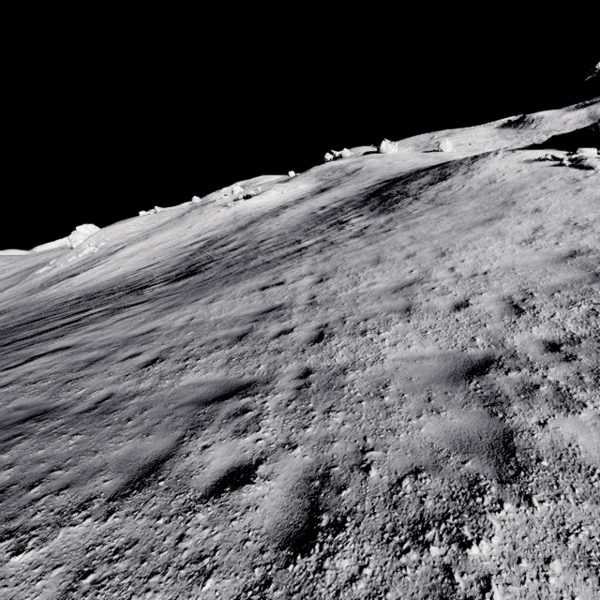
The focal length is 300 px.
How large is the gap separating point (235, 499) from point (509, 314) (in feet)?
19.6

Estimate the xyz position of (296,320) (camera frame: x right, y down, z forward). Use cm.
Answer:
(-9, 53, 796)

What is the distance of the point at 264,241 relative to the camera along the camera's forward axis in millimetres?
21672

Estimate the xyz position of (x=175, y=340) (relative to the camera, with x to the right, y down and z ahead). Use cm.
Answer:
(-346, 114, 836)

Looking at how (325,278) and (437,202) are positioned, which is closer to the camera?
(325,278)

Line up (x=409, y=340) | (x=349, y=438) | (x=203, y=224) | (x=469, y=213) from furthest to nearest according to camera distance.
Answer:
(x=203, y=224) → (x=469, y=213) → (x=409, y=340) → (x=349, y=438)

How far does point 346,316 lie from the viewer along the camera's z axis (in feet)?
24.5

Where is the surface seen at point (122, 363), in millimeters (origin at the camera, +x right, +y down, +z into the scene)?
(-4508, 1606, 7613)

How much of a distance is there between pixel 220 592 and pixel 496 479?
8.72 ft

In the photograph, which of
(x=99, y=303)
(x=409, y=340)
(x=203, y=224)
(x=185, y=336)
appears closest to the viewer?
(x=409, y=340)

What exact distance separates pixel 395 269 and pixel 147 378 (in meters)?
7.69

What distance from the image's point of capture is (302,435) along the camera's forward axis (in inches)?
156

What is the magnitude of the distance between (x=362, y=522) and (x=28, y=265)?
90.7 metres

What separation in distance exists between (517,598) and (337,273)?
30.1 feet

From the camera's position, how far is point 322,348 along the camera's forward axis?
20.5 feet

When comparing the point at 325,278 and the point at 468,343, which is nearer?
the point at 468,343

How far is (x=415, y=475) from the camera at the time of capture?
310 centimetres

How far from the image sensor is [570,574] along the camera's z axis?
7.09ft

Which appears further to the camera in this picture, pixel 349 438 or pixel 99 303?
pixel 99 303

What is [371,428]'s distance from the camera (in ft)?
12.7

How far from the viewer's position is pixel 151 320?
10.9 m

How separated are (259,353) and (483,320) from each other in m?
4.70

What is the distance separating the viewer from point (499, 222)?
439 inches
